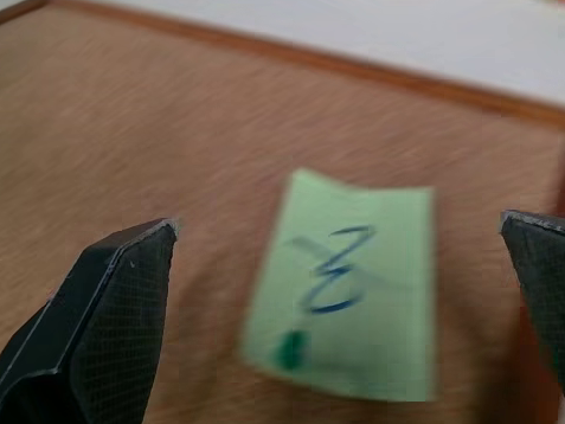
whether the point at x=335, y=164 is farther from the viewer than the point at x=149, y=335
Yes
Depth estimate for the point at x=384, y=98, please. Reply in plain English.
The camera is 9.4 inches from the point at x=384, y=98.
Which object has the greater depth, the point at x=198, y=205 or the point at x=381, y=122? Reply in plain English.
It's the point at x=381, y=122.
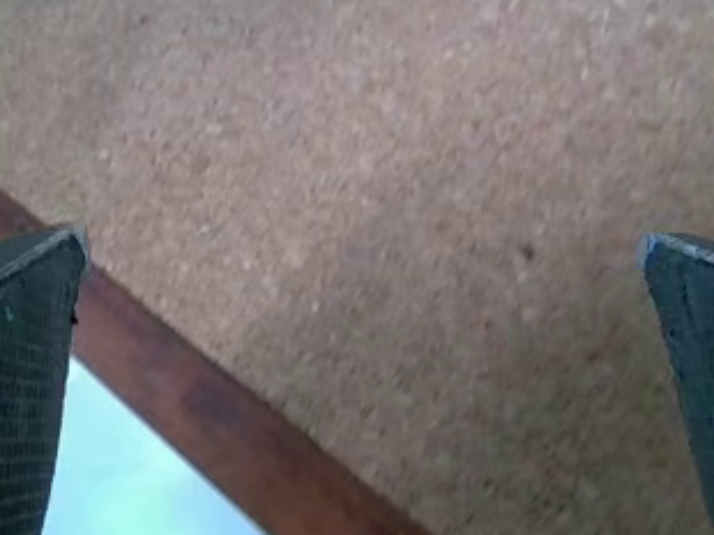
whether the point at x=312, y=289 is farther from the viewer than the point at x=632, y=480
Yes
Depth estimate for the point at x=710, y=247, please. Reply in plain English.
The camera is 3.8 inches from the point at x=710, y=247.
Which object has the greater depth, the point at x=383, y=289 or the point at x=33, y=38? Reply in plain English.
It's the point at x=33, y=38.
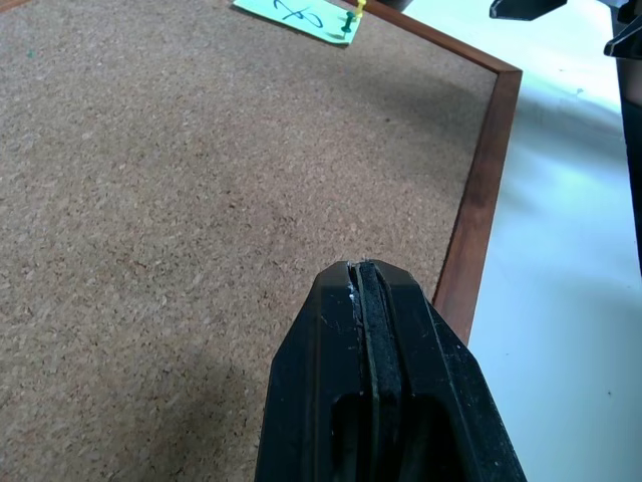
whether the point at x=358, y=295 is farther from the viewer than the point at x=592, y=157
No
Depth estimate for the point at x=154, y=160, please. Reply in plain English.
The camera is 6.8 inches from the point at x=154, y=160.
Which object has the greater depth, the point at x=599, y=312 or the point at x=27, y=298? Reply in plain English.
It's the point at x=599, y=312.
